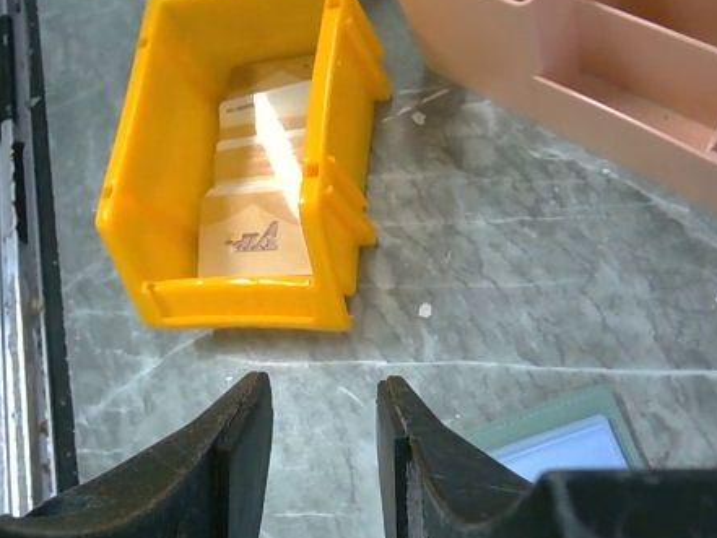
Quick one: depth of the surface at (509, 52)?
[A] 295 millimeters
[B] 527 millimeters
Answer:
A
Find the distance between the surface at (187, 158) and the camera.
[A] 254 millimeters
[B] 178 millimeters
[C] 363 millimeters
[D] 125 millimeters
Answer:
C
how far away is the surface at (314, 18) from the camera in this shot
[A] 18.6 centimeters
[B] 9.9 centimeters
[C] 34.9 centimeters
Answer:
C
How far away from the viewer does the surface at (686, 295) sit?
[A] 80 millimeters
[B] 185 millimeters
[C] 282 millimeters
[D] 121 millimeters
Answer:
C
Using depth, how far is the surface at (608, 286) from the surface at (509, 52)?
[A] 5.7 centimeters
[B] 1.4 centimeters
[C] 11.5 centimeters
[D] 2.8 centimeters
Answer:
C
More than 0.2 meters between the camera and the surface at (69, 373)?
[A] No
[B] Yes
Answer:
B
